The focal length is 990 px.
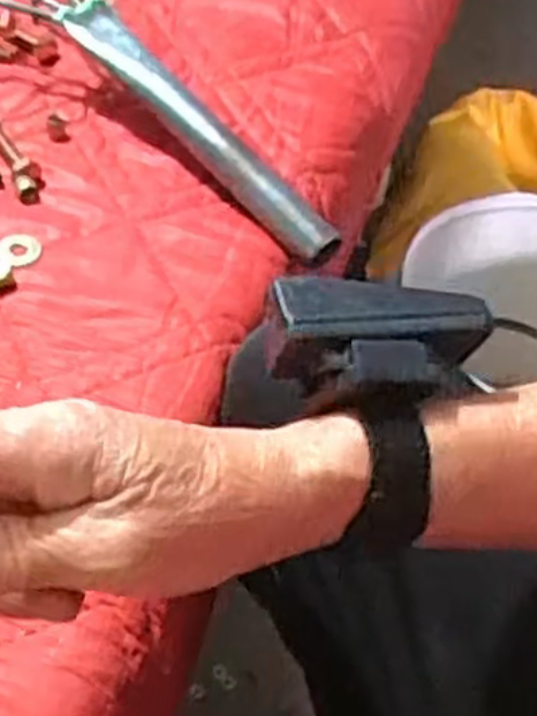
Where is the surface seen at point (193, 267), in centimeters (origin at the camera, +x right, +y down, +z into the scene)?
(-4.1, -4.8, 53.1)

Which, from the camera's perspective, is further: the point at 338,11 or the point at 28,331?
the point at 338,11

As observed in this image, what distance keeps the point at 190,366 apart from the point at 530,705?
8.60 inches

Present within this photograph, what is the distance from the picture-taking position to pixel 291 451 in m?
0.31

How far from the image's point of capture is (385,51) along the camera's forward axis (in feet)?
2.38

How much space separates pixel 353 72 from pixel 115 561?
487 mm

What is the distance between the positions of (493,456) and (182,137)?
32.5cm

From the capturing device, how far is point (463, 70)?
68.94 inches

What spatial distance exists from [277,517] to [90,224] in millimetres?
303

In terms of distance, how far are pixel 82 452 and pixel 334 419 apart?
3.41 inches

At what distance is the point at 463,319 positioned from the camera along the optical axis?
332 millimetres

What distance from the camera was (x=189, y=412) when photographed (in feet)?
1.57

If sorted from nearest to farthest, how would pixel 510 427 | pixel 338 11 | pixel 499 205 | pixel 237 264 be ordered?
pixel 510 427
pixel 237 264
pixel 338 11
pixel 499 205

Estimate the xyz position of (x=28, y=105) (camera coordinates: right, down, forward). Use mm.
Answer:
(-149, -156, 618)

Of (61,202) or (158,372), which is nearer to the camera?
(158,372)

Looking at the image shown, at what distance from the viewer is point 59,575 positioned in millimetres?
272

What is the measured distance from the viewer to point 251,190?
1.848 ft

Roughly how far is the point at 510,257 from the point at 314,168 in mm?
359

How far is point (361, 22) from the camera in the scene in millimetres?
727

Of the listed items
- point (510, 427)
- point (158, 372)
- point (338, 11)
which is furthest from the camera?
point (338, 11)

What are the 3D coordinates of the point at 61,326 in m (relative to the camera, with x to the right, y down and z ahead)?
(-0.104, -0.016, 0.493)

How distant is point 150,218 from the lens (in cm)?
55.4

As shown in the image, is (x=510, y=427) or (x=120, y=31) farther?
(x=120, y=31)
